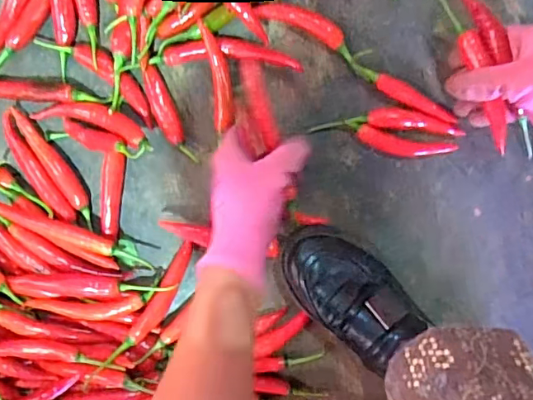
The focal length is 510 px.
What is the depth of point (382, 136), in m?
0.483
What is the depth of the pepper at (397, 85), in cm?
48.3
